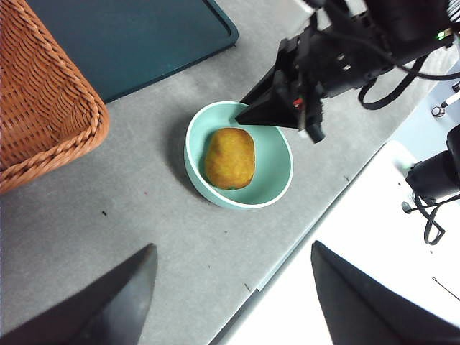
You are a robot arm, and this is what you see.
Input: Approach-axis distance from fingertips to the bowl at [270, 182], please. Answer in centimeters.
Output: Projected onto the approach axis, the distance from the fingertips to the bowl at [270, 182] comes to 22.8 cm.
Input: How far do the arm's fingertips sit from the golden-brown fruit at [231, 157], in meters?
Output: From the end effector fingertips to the golden-brown fruit at [231, 157] it is 0.217 m.
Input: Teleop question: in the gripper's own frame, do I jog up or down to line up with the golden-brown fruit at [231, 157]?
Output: To aim directly at the golden-brown fruit at [231, 157], the end effector must shift, in its own frame, down.
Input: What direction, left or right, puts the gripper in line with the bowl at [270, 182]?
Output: To bring the tool in line with the bowl at [270, 182], nudge it right.
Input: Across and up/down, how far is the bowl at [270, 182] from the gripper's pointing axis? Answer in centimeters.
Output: The alignment correction needed for the bowl at [270, 182] in the gripper's own frame is 3.8 cm right and 6.5 cm down.
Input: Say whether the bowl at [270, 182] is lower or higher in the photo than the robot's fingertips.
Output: In the photo, the bowl at [270, 182] appears higher than the robot's fingertips.
